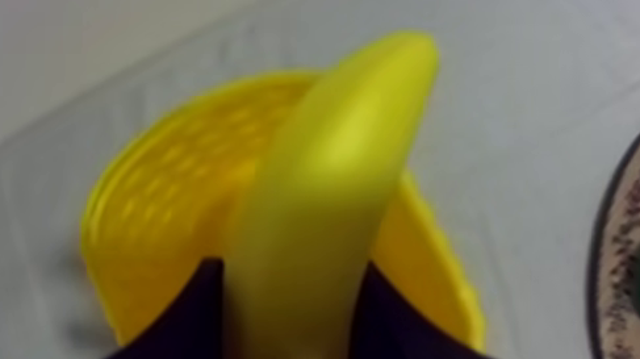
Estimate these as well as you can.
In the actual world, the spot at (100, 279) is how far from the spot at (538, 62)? 14.6 inches
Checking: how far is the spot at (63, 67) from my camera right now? 15.7 inches
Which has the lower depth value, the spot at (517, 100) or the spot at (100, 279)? the spot at (100, 279)
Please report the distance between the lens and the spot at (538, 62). 15.5 inches
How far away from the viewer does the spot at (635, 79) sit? 14.8 inches
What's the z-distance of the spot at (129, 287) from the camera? 11.7 inches
